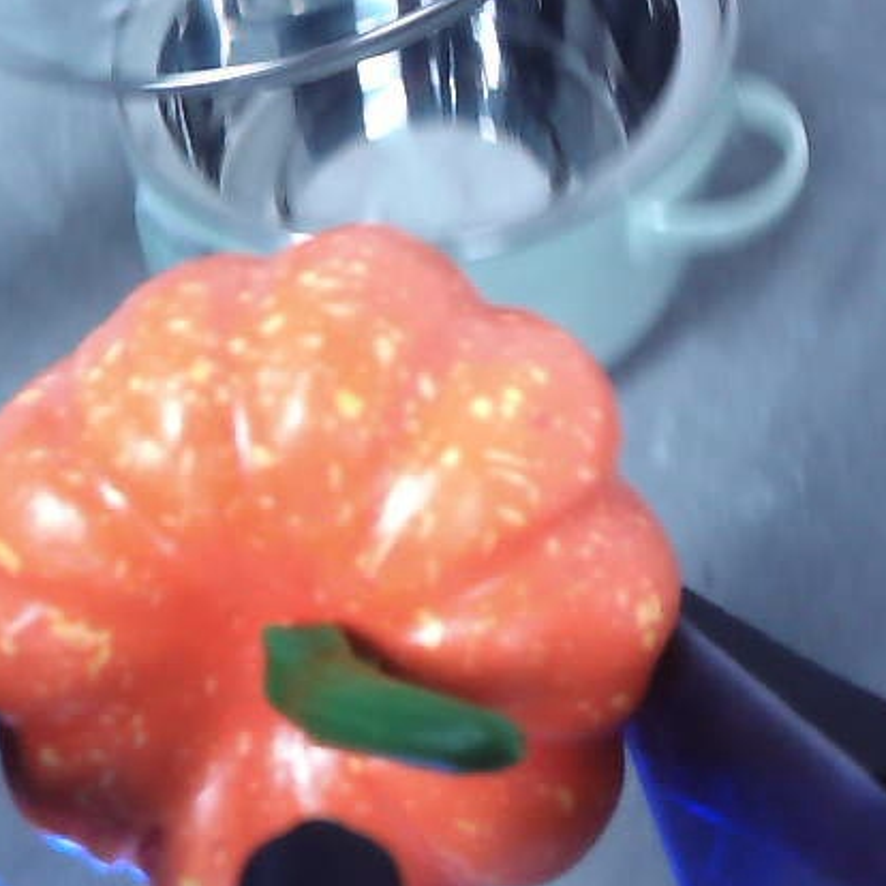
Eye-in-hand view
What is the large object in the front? It is a shiny orange pumpkin, probably a toy, with a green stem.
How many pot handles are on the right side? There is one looped handle on the right side of the pot.
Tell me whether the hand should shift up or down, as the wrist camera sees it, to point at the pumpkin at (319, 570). up
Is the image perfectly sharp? No, the image is somewhat blurry, with bright glare on shiny surfaces.
